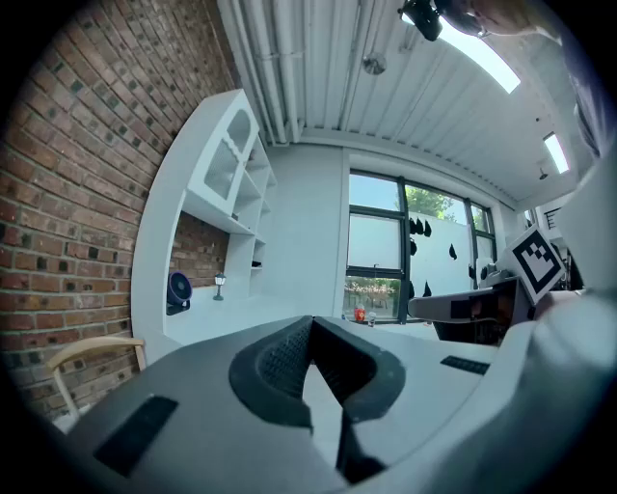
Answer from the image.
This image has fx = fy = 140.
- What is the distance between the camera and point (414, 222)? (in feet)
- 6.4 ft
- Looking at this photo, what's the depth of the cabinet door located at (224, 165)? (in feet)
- 1.9 ft
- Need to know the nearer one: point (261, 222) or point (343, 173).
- Point (261, 222)
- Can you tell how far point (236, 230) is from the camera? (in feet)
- 3.2 ft
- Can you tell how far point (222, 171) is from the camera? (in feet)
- 1.9 ft
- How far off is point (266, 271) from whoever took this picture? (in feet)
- 4.8 ft
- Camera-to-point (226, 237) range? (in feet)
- 3.9 ft
